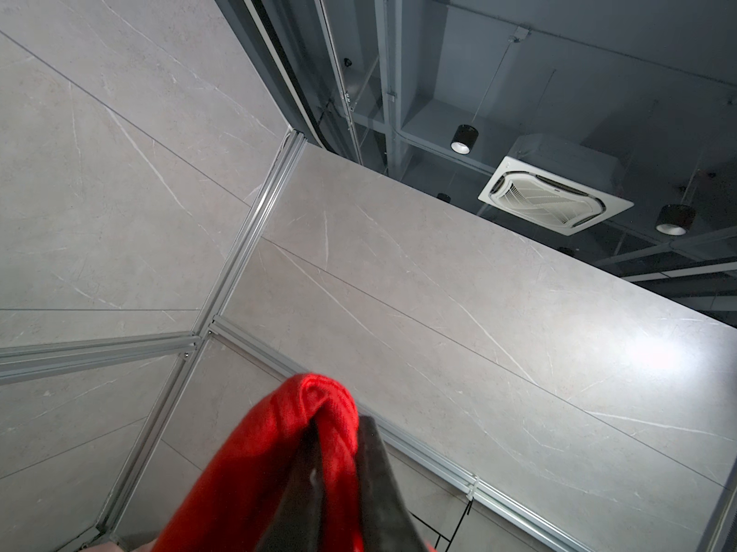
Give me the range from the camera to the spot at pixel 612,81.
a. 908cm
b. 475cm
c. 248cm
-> c
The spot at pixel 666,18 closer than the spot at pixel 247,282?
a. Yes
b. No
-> b
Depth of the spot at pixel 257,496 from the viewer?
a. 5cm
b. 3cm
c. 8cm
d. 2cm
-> c
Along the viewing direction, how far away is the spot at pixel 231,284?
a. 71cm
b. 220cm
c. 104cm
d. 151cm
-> a
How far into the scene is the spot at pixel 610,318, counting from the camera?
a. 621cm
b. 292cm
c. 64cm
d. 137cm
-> c
